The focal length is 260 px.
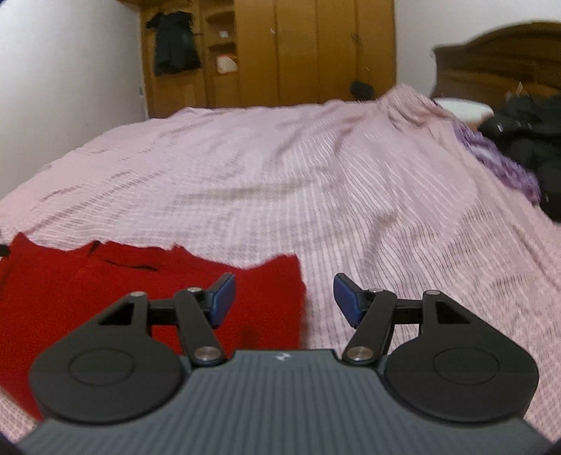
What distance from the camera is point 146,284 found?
24.5 centimetres

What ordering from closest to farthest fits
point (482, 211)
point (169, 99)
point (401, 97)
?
point (482, 211) → point (401, 97) → point (169, 99)

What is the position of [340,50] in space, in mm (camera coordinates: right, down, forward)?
(543, -1628, 2115)

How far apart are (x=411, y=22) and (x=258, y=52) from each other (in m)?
1.476

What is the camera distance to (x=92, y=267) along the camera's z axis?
0.263m

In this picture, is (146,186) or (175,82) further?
(175,82)

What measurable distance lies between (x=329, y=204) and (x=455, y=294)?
205 millimetres

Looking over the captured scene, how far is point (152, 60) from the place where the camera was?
8.654 feet

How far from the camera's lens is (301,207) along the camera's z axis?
1.175 feet

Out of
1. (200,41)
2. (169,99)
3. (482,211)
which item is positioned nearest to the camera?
(482,211)

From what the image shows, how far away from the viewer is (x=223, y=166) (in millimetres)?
494

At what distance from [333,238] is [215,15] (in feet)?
10.307

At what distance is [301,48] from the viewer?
6.956 ft

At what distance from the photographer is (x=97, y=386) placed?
37mm

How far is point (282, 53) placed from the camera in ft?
7.059

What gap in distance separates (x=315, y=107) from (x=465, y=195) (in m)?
1.006

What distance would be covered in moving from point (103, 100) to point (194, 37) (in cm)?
132.7

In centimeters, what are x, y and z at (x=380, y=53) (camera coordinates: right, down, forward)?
(94.5, -164.1, 208.7)

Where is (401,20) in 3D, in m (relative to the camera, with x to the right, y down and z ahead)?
(1.115, -1.898, 1.773)

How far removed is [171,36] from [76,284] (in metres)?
3.251

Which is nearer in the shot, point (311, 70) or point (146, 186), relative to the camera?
point (146, 186)

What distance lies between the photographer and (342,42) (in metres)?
2.064
